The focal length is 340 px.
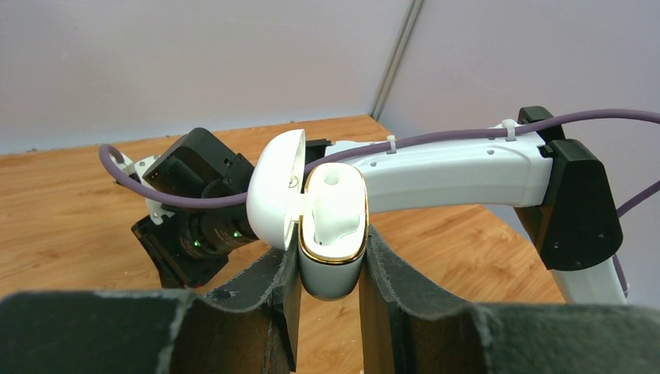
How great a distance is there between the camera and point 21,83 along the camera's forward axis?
0.523m

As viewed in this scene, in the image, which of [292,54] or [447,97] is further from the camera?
[447,97]

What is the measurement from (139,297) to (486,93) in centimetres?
90.4

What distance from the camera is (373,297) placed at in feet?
0.245

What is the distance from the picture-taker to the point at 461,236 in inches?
27.88

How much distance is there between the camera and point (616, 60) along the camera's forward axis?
2.021 ft

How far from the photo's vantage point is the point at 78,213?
50.0 cm

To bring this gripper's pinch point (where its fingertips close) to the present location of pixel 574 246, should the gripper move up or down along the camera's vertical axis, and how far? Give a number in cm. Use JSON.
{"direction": "down", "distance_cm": 3.0}

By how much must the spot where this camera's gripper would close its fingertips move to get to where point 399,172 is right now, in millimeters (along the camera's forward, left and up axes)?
(126, -53, 32)

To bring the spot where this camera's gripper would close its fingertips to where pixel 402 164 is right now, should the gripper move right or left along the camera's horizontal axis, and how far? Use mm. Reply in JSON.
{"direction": "right", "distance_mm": 55}

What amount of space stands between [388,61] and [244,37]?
18.17 inches

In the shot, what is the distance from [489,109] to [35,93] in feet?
2.975

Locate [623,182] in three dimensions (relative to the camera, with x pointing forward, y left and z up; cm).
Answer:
(64.9, -56.0, 1.5)

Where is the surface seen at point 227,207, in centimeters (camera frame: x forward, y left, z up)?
(30.1, 9.7, -1.6)

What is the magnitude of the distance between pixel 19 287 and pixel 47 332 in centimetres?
51.8

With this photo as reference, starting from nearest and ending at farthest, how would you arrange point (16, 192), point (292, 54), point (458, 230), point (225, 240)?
point (225, 240), point (16, 192), point (458, 230), point (292, 54)

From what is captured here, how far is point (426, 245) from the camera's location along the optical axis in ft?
2.156

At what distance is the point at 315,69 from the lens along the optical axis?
850mm

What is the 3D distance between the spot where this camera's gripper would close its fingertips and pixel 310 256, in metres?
0.048

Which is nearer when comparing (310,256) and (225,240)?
(310,256)

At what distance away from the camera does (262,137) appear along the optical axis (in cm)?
79.8

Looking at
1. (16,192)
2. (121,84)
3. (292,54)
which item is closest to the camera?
(16,192)

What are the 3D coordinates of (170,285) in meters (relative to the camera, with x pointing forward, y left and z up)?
(0.402, 0.200, -0.114)

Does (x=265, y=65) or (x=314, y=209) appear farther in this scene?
(x=265, y=65)

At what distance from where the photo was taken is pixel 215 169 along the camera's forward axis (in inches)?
11.41

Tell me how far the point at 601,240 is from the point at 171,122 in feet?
2.415
